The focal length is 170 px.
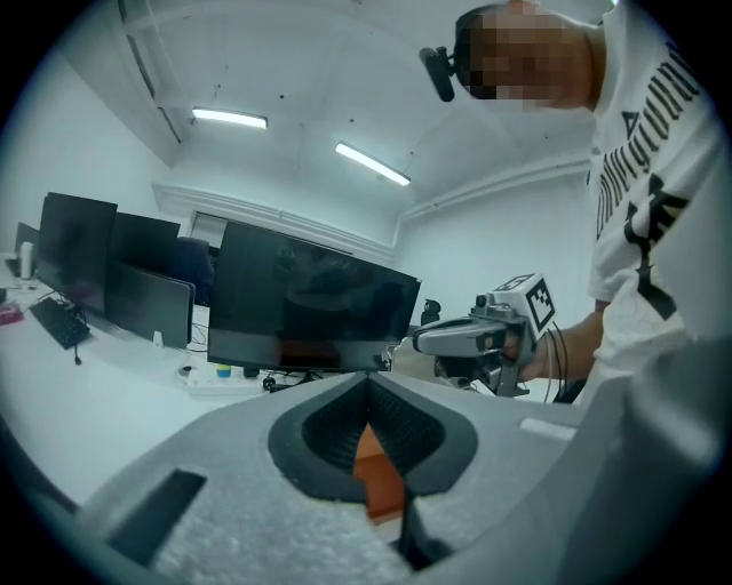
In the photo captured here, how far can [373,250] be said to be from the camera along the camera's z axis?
378.9 centimetres

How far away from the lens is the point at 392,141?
218.6 cm

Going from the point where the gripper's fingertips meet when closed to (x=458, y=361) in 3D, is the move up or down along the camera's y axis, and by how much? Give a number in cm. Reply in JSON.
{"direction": "down", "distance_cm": 3.2}

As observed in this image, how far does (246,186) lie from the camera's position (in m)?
2.648

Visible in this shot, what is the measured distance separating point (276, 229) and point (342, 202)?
1466 mm

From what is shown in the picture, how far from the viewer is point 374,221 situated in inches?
147.59

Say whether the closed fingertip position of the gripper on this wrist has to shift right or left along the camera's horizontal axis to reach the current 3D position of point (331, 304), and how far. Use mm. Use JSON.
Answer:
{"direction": "left", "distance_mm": 107}

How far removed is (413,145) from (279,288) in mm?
3010

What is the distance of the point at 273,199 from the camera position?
289.8cm

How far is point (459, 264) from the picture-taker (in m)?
2.589

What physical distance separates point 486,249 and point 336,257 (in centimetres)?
257.4

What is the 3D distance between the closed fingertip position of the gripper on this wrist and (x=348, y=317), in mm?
402

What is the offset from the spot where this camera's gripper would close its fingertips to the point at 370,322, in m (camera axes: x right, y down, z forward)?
(0.004, 0.054, 0.433)

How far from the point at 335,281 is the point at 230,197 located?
129.71 inches

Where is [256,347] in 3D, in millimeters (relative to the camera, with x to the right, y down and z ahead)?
(-293, 158, 405)

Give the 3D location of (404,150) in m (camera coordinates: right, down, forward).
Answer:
(0.615, -2.257, 2.319)

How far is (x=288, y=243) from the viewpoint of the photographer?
400mm

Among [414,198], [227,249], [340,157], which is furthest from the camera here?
[414,198]

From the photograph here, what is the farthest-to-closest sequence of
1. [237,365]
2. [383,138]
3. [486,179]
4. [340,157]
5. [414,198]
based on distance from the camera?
[414,198] → [340,157] → [383,138] → [486,179] → [237,365]

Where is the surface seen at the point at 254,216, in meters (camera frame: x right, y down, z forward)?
(-2.013, -1.313, 2.662)

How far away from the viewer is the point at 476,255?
2.339 meters

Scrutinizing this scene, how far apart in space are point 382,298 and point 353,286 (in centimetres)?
10.9

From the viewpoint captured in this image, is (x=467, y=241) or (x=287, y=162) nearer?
(x=467, y=241)

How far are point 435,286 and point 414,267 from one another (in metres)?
0.720

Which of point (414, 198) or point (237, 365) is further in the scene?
point (414, 198)

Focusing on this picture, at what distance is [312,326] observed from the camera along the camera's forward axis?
464 mm

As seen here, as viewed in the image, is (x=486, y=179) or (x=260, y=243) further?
(x=486, y=179)
